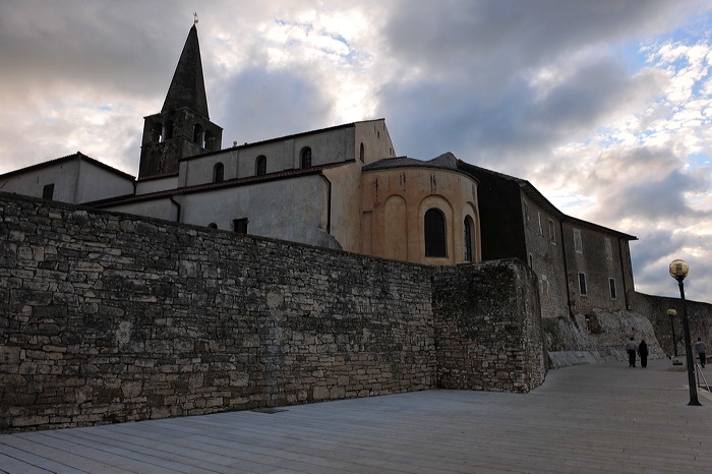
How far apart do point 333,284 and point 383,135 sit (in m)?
16.9

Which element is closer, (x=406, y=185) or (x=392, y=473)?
(x=392, y=473)

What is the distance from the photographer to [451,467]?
17.3 ft

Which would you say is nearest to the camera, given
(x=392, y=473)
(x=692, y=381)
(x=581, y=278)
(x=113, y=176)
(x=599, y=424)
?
(x=392, y=473)

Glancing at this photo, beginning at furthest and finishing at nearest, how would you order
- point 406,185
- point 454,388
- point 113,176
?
point 113,176 > point 406,185 > point 454,388

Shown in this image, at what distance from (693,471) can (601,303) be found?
112 feet

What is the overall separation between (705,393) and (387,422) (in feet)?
33.4

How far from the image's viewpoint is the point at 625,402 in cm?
1144

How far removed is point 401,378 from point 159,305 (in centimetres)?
748

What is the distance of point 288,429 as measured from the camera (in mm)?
7629

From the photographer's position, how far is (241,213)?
20547mm

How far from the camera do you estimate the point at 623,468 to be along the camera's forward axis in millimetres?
5309

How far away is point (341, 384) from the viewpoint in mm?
11961

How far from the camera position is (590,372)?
68.7 ft

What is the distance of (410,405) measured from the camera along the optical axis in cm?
1073

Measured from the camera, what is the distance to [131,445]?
6430 mm

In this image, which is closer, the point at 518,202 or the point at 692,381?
the point at 692,381

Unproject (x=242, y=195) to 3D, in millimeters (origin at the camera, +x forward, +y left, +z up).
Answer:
(20703, 5134, 1865)

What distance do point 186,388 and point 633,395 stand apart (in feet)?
38.8

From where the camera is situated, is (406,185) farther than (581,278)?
No

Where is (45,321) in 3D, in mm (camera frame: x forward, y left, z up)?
(7836, 5324, -1455)

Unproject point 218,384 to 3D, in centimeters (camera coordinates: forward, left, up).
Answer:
(964, 291, -312)

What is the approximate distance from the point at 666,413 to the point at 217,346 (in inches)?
377
